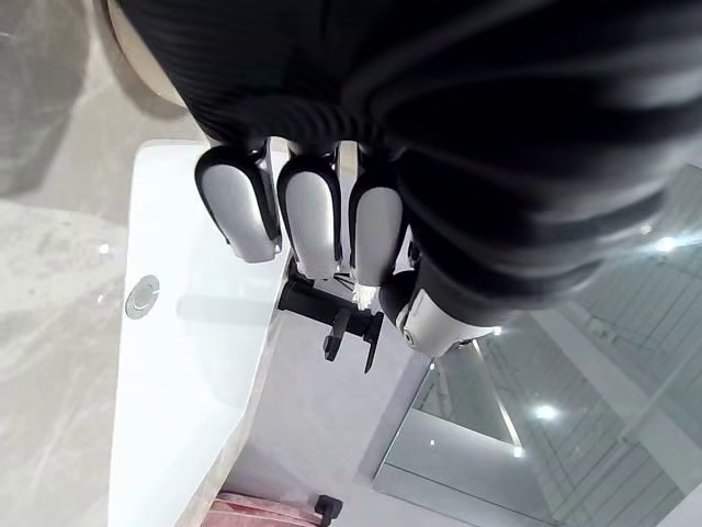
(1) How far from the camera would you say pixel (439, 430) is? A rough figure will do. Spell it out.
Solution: seventy-seven centimetres
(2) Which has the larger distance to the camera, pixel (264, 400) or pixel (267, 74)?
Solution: pixel (264, 400)
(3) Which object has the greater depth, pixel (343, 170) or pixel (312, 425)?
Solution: pixel (312, 425)
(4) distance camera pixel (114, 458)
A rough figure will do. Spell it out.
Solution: twenty centimetres
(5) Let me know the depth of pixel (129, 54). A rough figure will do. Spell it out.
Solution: eleven centimetres
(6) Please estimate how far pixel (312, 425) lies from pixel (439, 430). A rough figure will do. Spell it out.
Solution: twenty-nine centimetres
